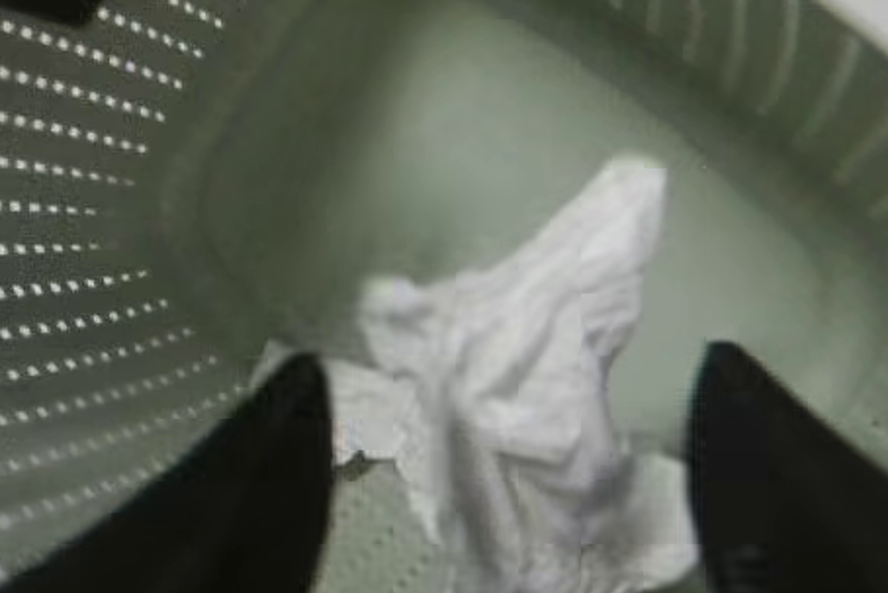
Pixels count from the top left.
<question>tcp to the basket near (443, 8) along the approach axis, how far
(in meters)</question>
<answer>The basket near (443, 8): 0.226 meters.</answer>
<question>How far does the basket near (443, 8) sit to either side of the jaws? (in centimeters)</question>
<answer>Something like 1.9 centimeters left.</answer>
